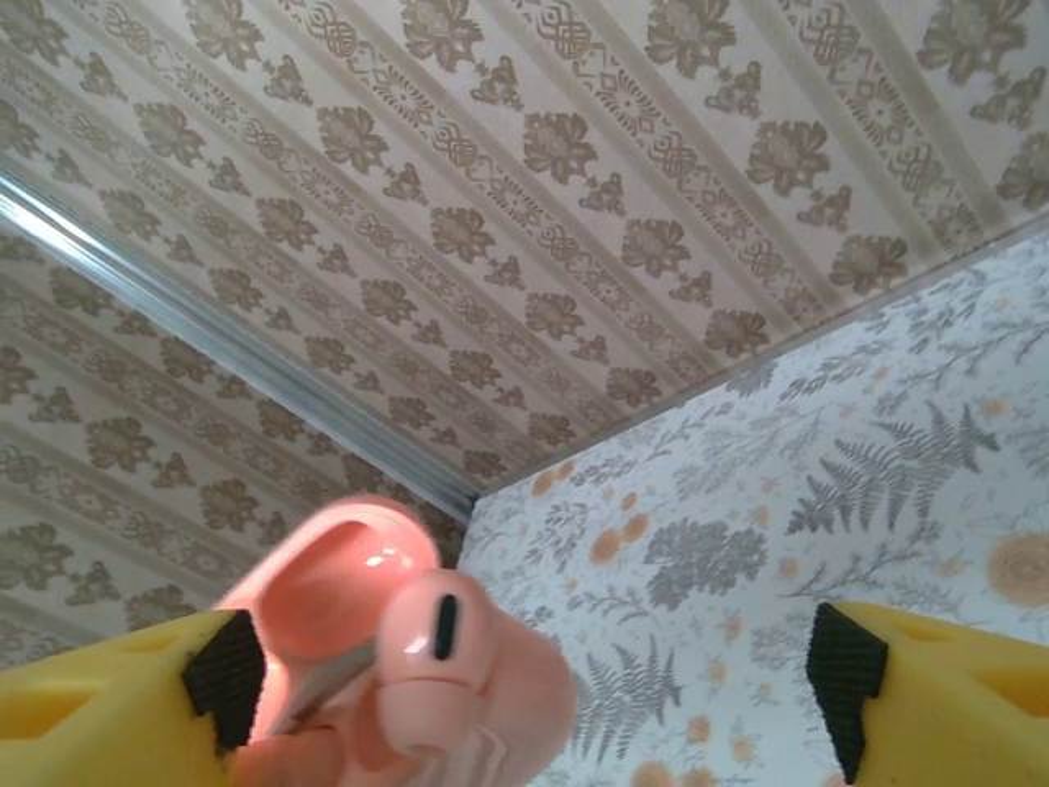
Could you estimate how far the earbud is from the camera? I need it in inches. Digits only. 3.4
In the real world, how wide is the earbud? I need it in inches. Digits only. 0.6
